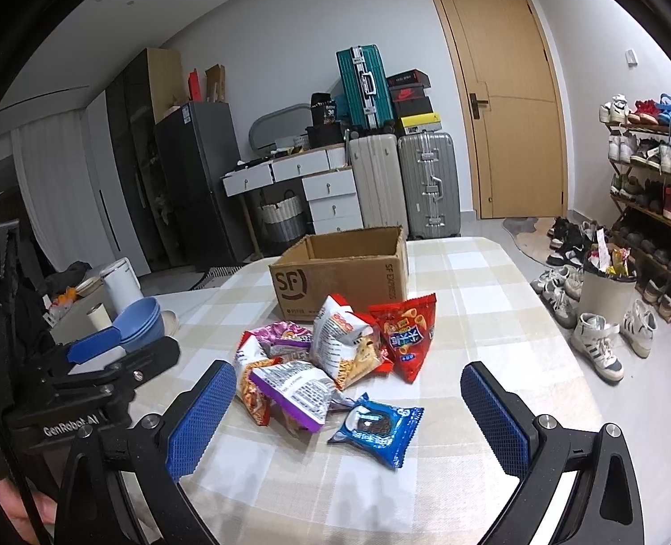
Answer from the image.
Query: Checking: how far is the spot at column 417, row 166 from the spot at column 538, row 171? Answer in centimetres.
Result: It comes to 139 cm.
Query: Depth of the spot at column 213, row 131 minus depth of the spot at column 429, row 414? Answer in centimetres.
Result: Estimated 174 cm.
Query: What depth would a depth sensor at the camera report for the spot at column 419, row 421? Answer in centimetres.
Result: Somewhere near 25 cm.
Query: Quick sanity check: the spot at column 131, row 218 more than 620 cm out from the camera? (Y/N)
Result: N
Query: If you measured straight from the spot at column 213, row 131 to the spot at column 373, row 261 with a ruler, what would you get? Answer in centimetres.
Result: Best guess: 234 cm.
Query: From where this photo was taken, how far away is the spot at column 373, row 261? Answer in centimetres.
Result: It's about 39 cm away.
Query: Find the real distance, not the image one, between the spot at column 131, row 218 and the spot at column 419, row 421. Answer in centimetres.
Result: Best guess: 347 cm.
